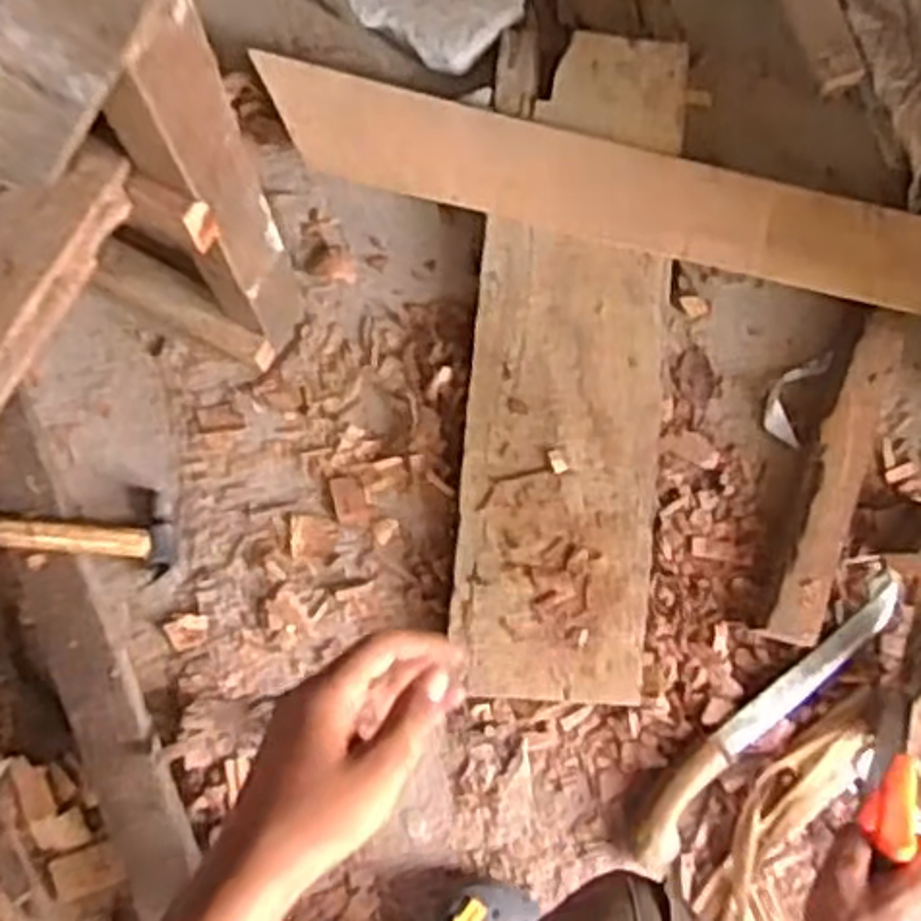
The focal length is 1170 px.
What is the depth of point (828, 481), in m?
1.151
